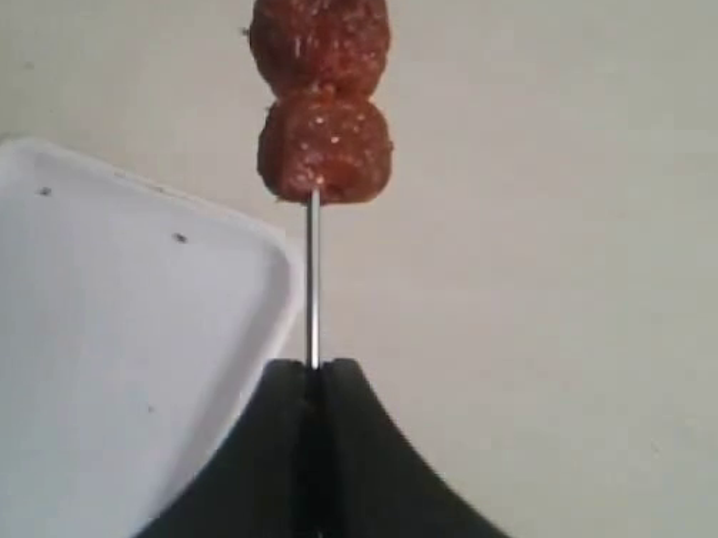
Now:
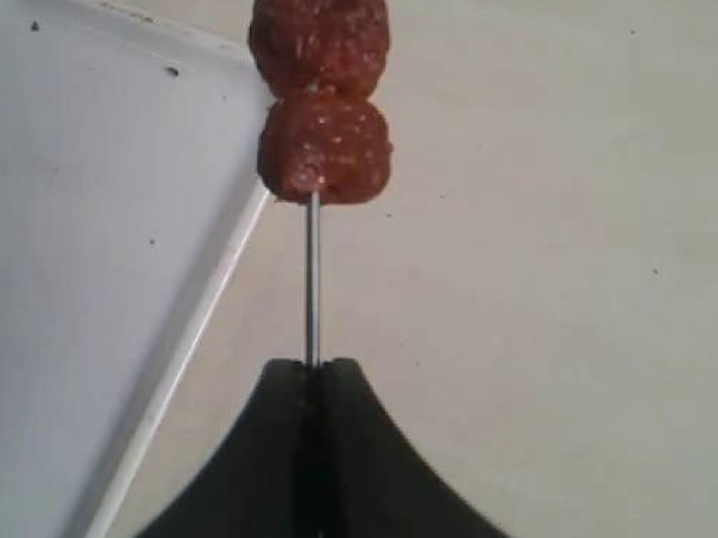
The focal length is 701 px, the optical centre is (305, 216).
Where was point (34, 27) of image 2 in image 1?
[44, 192]
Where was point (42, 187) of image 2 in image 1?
[44, 354]
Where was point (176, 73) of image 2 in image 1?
[185, 240]
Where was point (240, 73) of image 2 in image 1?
[250, 240]
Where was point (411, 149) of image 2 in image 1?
[421, 320]
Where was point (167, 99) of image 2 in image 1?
[176, 265]
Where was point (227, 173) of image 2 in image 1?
[237, 342]
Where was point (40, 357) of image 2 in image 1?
out of view
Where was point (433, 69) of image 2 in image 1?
[438, 242]
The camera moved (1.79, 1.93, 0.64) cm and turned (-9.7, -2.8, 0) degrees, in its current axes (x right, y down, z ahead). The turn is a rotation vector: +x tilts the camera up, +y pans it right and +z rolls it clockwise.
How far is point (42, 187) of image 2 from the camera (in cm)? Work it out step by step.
In image 1: (44, 354)
Lens distortion: small
With the camera's turn undone = (44, 354) rotated by (9.7, 2.8, 0) degrees = (87, 232)
Disparity in x = 87 - 42 = 45 px
Pixels from centre = 87 - 305 = -218 px
Depth = (focal length * move right - pixels from centre * move ahead) / disparity = (701 * 1.79 - (-218) * 0.64) / 45 = (1254.79 - (-139.52)) / 45 = 1394.31 / 45 = 31.0 cm
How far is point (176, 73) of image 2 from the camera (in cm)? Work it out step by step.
In image 1: (185, 240)
Lens distortion: small
With the camera's turn undone = (185, 240) rotated by (9.7, 2.8, 0) degrees = (219, 121)
Disparity in y = 121 - 73 = 48 px
Pixels from centre = 121 - 216 = -95 px
Depth = (focal length * move down - pixels from centre * move ahead) / disparity = (701 * 1.93 - (-95) * 0.64) / 48 = (1352.93 - (-60.8)) / 48 = 1413.73 / 48 = 29.5 cm
